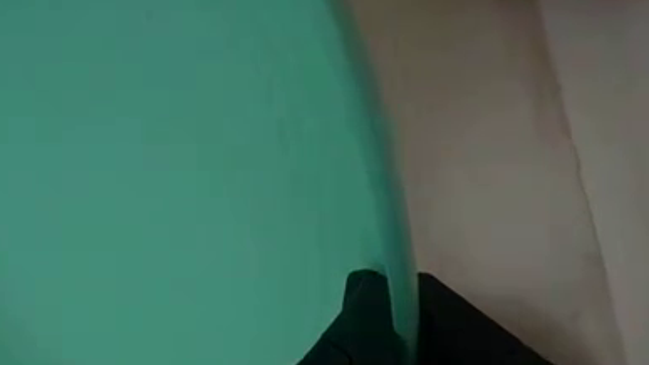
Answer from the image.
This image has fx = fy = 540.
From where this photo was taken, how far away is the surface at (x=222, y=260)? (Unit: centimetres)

13.9 centimetres

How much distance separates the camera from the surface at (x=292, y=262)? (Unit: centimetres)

12.8 centimetres

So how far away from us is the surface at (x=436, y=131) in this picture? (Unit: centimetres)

21.8 centimetres

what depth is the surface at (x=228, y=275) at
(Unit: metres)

0.139 metres

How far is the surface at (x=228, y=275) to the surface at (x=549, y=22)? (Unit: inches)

5.8 inches

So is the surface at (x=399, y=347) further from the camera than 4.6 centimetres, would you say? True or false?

true

